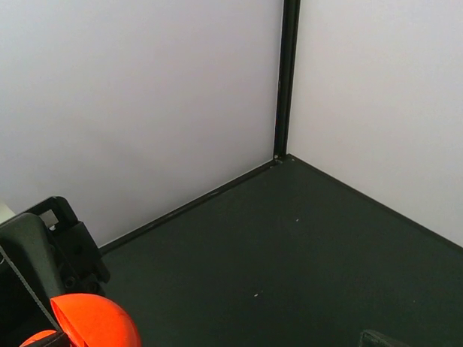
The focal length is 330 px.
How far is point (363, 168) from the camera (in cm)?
83.2
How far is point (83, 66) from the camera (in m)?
0.60
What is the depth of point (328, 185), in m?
0.87
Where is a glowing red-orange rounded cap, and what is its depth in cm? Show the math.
Location: (97, 324)
Endpoints: (57, 320), (131, 320)
Apparent span = 131 − 57 = 74 px
True span ≈ 2.5 cm
Distance from the camera = focal length × true span / apparent span = 330 × 2.5 / 74 = 11.1 cm
